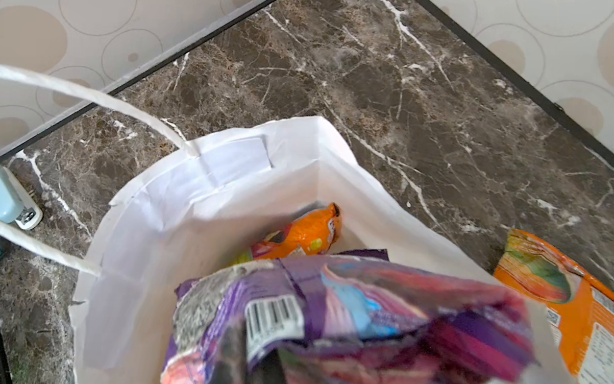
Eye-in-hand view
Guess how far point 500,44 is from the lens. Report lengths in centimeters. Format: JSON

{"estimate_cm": 52.9}

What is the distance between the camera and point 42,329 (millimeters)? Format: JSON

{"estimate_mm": 373}

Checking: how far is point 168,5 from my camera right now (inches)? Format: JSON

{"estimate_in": 18.8}

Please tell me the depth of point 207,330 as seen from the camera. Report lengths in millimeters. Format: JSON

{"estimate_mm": 99}

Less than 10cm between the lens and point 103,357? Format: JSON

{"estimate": false}

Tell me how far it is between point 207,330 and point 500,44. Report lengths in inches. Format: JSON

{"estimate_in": 22.7}

